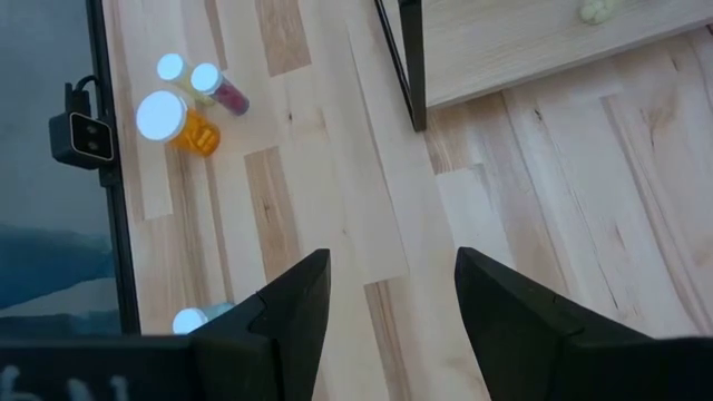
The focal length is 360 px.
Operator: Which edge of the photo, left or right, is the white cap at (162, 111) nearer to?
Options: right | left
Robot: left
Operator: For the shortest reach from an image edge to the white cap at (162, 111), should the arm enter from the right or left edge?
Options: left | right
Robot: left
